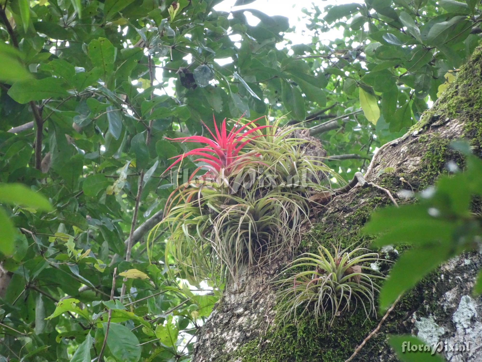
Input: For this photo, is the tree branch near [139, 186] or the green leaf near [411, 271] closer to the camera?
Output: the green leaf
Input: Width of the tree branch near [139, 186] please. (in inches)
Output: 0.3 inches
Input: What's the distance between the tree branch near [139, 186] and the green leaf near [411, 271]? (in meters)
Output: 0.807 meters
